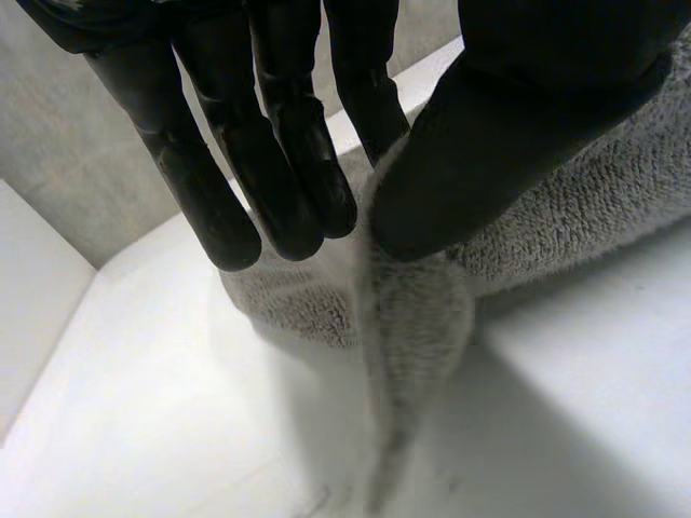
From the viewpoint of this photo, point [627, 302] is 0.16 meters away.
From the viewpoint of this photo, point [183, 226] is 0.58 meters away.
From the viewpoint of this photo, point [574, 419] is 0.14 meters away.
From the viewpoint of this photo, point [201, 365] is 0.28 meters away.
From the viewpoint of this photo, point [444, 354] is 0.18 meters away.
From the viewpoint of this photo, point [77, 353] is 0.42 meters away.
